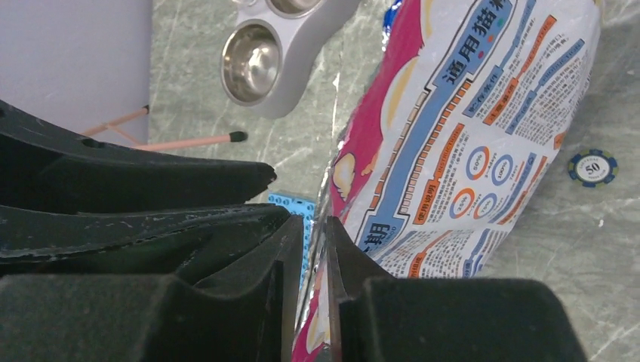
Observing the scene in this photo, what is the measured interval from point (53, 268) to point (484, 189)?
0.811 feet

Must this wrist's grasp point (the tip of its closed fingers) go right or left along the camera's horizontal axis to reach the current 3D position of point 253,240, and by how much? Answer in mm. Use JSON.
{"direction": "left", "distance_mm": 26}

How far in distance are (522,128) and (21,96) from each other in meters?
0.804

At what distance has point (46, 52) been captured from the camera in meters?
0.616

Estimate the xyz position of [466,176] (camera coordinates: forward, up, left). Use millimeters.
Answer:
(226, 2, -97)

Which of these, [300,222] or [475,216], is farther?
[475,216]

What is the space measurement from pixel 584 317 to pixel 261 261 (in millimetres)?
419

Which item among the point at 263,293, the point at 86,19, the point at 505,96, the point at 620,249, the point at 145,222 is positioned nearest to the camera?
the point at 263,293

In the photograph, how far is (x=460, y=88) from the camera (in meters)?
0.182

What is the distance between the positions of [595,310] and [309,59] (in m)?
0.479

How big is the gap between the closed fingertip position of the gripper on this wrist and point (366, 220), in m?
0.053

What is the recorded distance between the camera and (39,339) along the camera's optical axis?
0.029 meters

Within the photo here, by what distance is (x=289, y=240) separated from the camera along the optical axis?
0.351 ft

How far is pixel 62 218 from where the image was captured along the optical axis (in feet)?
0.348

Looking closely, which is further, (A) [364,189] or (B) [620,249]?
(B) [620,249]

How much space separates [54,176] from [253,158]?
1.540ft

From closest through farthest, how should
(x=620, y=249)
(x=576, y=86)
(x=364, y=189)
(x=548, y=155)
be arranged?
(x=364, y=189) < (x=576, y=86) < (x=548, y=155) < (x=620, y=249)

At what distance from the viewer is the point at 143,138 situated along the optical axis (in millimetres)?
771

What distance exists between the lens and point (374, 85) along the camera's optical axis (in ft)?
0.469

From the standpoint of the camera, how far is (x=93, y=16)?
2.177 ft

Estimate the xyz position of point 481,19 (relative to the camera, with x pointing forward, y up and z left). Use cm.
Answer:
(16.0, 7.9, -7.7)

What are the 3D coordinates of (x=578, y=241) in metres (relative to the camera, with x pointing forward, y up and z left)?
(0.351, -0.067, -0.273)

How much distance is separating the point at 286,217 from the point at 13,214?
92 millimetres

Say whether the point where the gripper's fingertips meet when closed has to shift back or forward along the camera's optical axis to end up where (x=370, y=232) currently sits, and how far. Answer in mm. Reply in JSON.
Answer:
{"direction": "forward", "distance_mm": 50}

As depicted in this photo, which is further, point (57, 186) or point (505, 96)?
point (505, 96)

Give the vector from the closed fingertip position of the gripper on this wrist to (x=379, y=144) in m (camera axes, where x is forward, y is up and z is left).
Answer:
(0.019, 0.037, -0.033)

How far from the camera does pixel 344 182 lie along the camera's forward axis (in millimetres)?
161
